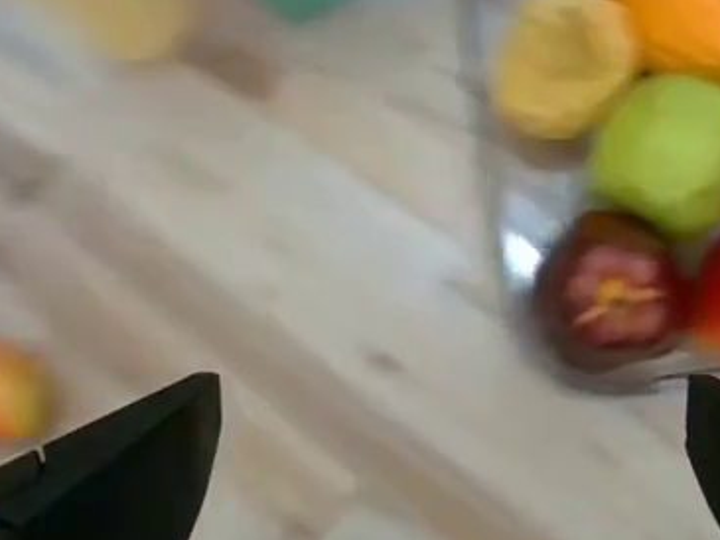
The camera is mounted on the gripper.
| the surface at (703, 513) distance to camera (inches) | 11.7 |
| the surface at (622, 97) distance to camera (inches) | 11.9 |
| the surface at (200, 111) distance to camera (inches) | 15.4 |
| the surface at (322, 503) distance to camera (inches) | 13.1 |
